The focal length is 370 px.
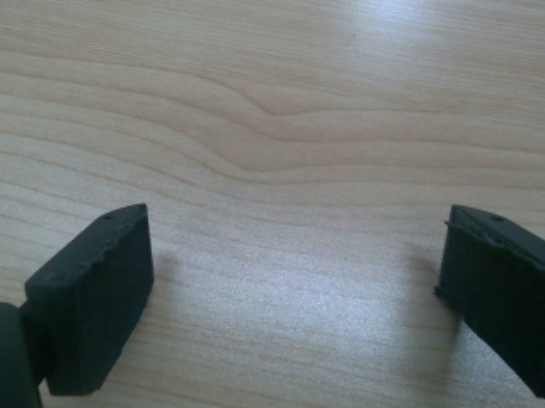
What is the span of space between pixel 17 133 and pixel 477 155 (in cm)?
15.8

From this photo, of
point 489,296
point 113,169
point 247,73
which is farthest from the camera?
point 247,73

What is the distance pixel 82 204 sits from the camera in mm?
113

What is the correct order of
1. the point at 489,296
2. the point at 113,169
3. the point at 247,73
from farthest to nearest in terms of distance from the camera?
the point at 247,73 → the point at 113,169 → the point at 489,296

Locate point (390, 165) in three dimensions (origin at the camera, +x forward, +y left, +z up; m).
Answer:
(0.123, -0.039, 0.013)

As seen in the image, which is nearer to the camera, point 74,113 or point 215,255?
point 215,255

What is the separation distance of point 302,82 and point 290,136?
26mm

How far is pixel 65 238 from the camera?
0.107 metres

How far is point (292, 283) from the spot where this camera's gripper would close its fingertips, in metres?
0.018

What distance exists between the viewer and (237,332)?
9.7cm

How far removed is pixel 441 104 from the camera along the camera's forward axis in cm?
13.6

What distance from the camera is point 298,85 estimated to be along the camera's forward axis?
0.139 meters

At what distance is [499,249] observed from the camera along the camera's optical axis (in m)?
0.071

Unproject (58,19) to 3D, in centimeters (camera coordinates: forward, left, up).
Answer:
(15.5, 9.1, 7.9)

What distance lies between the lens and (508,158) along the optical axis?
0.126 metres

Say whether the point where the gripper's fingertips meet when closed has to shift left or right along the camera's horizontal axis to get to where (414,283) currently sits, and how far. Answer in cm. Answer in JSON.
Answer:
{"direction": "right", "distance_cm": 3.3}

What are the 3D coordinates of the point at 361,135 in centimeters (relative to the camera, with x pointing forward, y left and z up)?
(12.8, -3.1, 2.4)

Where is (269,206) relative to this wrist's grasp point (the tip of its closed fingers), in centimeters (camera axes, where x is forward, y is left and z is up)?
(0.2, 0.7, 0.6)

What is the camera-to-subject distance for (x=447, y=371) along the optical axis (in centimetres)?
9.4

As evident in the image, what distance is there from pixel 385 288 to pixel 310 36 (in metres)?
0.106

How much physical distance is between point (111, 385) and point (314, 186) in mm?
78

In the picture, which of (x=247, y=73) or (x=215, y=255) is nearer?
(x=215, y=255)

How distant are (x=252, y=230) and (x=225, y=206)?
12 millimetres

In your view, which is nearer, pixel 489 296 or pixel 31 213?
pixel 489 296

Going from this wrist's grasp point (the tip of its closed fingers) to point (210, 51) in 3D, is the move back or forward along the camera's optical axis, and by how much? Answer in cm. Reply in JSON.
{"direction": "forward", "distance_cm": 3.4}

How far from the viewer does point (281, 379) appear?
9.2cm
